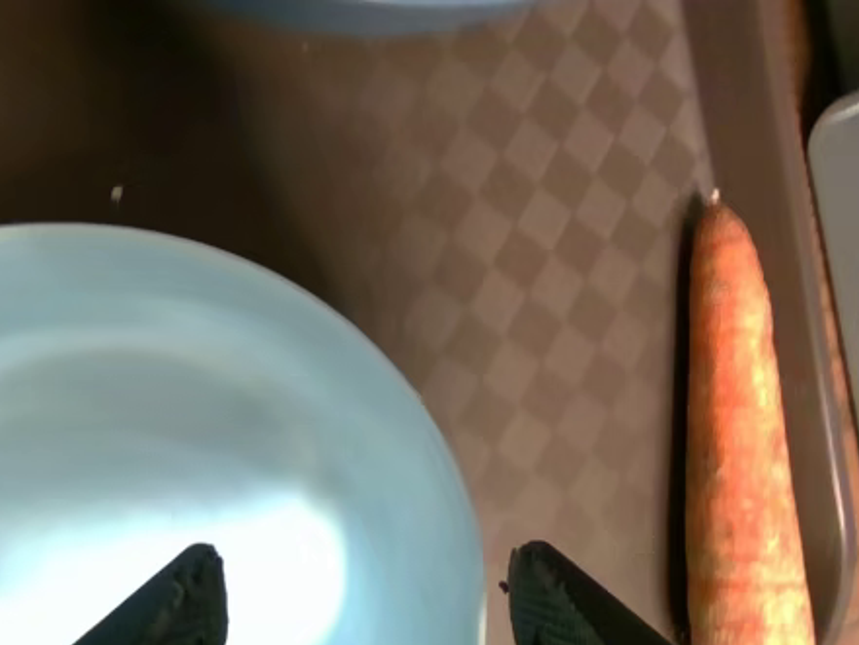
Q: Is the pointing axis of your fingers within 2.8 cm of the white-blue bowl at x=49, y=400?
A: No.
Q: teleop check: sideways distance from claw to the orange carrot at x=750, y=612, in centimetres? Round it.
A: Around 9 cm to the right.
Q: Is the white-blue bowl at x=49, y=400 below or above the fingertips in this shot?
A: In the shot, the white-blue bowl at x=49, y=400 is above the fingertips.
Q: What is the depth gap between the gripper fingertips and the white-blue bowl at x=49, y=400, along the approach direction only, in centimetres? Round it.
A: Something like 3 cm.
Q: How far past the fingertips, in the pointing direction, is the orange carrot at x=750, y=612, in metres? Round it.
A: Around 0.04 m forward.
